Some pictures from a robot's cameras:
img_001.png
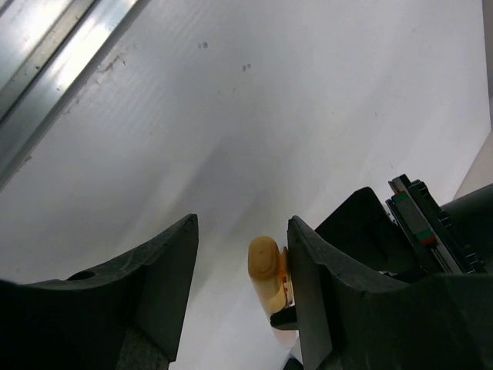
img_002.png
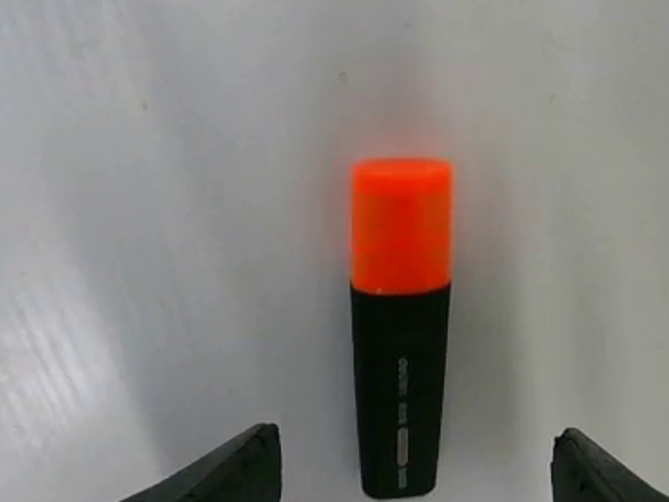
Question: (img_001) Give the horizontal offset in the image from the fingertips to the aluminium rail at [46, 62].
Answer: Probably 0.114 meters to the left.

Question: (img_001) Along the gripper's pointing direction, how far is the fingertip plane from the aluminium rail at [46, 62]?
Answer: Approx. 0.083 meters.

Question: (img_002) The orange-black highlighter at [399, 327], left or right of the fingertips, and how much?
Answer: It's 0.006 meters to the left.

